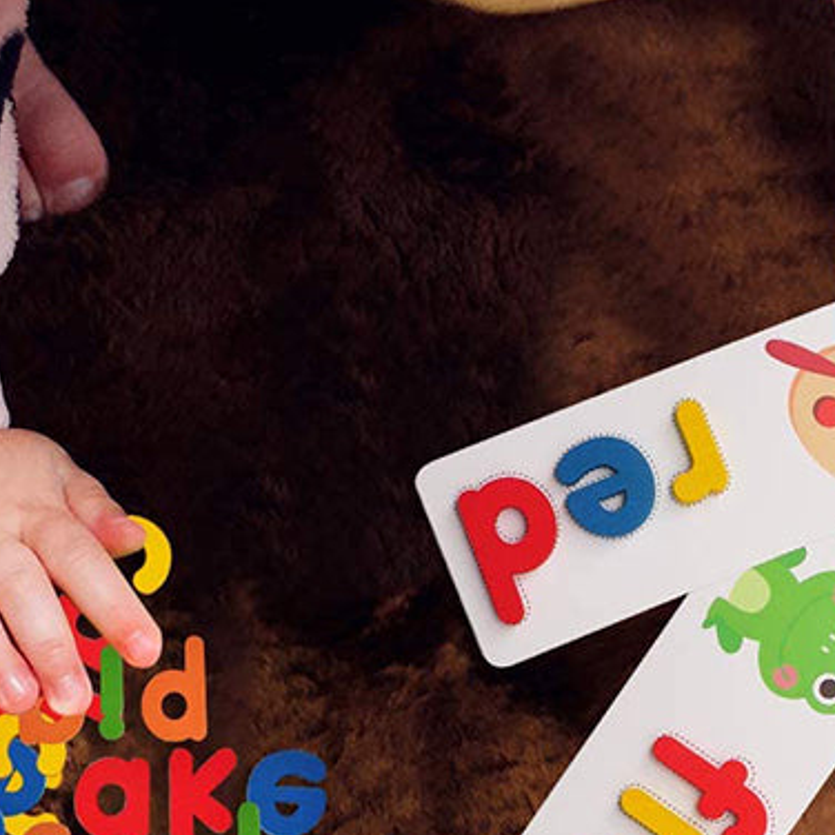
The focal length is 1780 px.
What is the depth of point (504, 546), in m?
0.740
